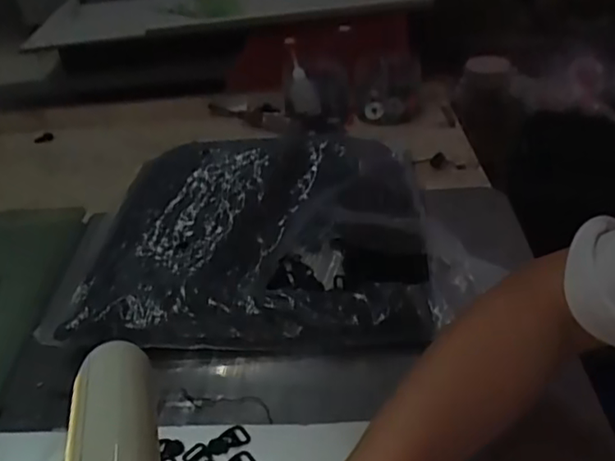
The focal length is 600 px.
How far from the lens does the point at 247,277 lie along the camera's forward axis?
0.45m

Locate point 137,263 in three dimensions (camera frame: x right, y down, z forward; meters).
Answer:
(-0.131, 0.026, 0.459)

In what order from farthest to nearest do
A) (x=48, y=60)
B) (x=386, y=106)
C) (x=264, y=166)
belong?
1. (x=48, y=60)
2. (x=386, y=106)
3. (x=264, y=166)

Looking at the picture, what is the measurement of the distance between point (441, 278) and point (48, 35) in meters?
0.90

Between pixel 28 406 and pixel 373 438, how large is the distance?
0.26 metres

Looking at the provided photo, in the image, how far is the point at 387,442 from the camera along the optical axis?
28.7 centimetres

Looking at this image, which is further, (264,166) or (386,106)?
(386,106)

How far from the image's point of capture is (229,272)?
0.46 meters

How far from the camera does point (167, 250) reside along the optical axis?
18.58 inches

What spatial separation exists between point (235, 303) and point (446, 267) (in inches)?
6.54

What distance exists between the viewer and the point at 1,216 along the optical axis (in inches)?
23.32

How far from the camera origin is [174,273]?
455 millimetres

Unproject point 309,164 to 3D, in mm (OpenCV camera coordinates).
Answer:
(2, -62, 556)

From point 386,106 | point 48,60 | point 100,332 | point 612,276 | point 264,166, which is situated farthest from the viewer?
point 48,60

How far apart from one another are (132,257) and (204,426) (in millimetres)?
147

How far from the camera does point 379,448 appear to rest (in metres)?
0.29

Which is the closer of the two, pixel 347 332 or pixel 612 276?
pixel 612 276

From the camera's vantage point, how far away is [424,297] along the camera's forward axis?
17.06 inches

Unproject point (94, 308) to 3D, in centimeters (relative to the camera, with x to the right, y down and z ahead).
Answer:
(-15.6, 5.7, 43.7)

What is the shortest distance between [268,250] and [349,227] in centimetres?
6.9

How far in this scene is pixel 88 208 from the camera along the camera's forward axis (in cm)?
60.1

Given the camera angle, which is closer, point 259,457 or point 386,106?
point 259,457

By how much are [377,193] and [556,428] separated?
0.764 feet
